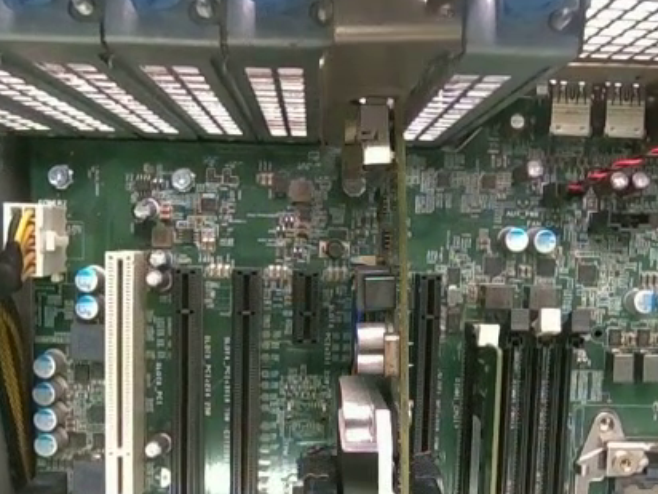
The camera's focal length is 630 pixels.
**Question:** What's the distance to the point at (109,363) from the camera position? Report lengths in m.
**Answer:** 0.203 m

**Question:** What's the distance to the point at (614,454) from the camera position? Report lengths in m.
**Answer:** 0.217 m

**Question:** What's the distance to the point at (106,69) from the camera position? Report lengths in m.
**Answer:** 0.126 m

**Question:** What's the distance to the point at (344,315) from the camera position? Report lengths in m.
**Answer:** 0.218 m

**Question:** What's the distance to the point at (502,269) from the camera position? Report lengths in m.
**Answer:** 0.220 m

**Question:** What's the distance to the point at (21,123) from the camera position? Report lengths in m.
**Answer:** 0.191 m

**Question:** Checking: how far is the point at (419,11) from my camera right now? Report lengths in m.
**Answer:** 0.108 m

